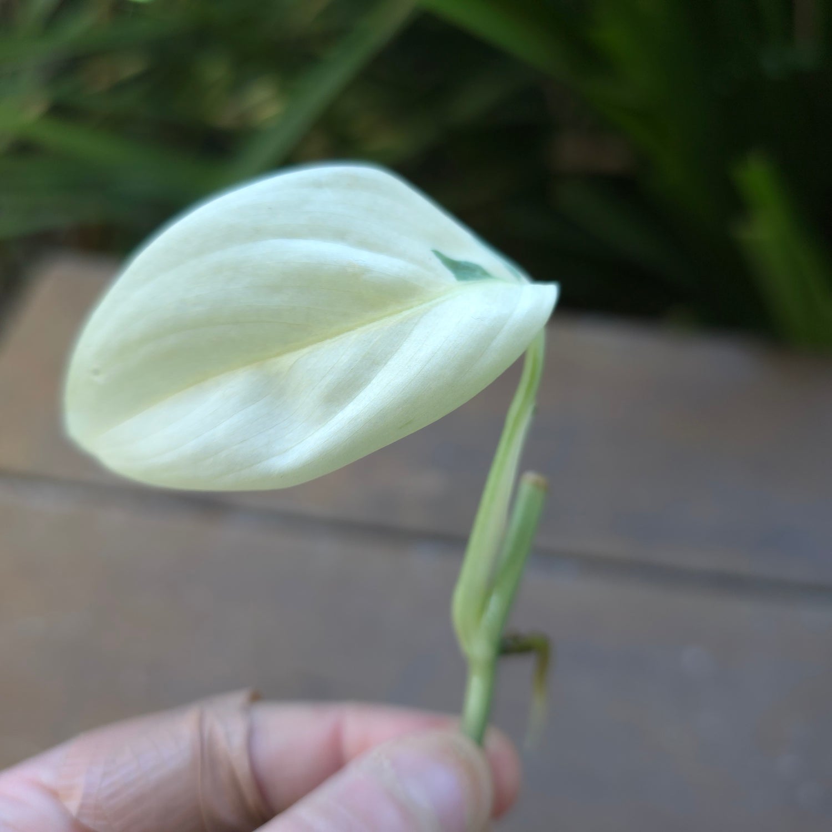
Operator: Please give distance of the plant stem at (498, 551) from the spot at pixel (280, 622). No need to be exact.
Robot: 11 cm.
Operator: Depth estimate for the spot at pixel (346, 197), please. No need to be exact.
Robot: 18 cm.
Operator: camera-to-spot at pixel (576, 658) minus camera-to-spot at pixel (493, 353)? No need to be exact.
Robot: 11 cm.
